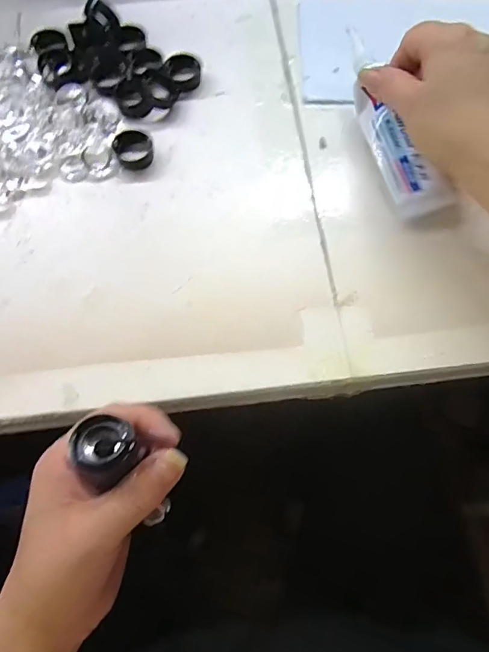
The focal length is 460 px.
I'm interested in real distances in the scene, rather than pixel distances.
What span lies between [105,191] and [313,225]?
5.72 inches

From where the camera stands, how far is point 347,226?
0.30m

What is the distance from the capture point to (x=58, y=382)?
0.27 meters

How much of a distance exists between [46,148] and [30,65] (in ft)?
0.27

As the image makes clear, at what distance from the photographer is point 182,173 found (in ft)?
1.06

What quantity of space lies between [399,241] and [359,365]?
0.09 metres

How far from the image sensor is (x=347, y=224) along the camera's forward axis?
1.003 ft

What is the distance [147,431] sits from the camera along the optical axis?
22.3 centimetres

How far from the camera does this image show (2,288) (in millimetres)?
289

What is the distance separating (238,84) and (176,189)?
10.9 centimetres

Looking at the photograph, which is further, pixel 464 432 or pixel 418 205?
pixel 464 432

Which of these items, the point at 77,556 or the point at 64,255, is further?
the point at 64,255

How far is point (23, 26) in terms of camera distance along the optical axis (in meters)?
0.39

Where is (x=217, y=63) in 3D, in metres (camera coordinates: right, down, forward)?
(-0.021, -0.208, 0.363)

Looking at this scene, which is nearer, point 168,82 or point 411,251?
point 411,251

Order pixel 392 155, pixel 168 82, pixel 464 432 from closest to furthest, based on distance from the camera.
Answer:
pixel 392 155, pixel 168 82, pixel 464 432

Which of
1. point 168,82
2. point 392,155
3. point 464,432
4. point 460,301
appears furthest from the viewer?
point 464,432

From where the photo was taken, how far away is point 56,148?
0.32 m

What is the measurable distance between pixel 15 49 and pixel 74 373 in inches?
10.73

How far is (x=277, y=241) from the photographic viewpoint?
0.30m

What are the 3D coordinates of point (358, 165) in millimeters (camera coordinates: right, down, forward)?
(80, -114, 324)

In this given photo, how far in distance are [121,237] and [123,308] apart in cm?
5.1

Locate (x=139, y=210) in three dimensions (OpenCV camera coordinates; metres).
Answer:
(-0.072, -0.079, 0.312)
